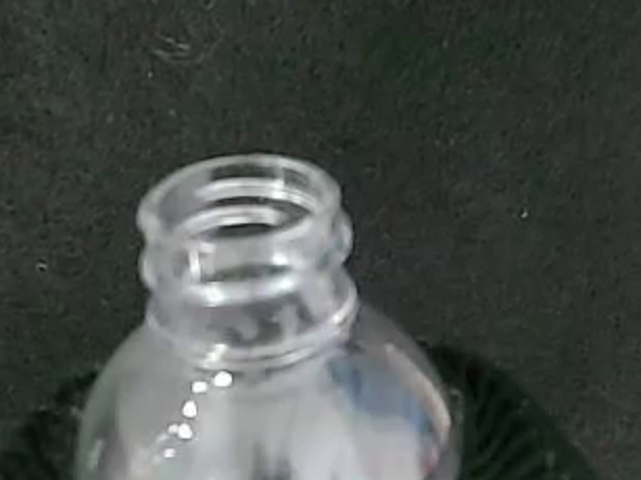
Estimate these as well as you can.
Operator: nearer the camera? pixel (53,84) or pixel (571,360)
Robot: pixel (53,84)
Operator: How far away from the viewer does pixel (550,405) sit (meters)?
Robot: 0.190
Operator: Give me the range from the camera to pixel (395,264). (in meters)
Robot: 0.176
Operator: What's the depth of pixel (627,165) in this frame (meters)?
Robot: 0.171
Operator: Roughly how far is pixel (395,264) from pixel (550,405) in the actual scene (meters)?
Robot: 0.045
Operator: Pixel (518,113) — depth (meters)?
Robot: 0.166
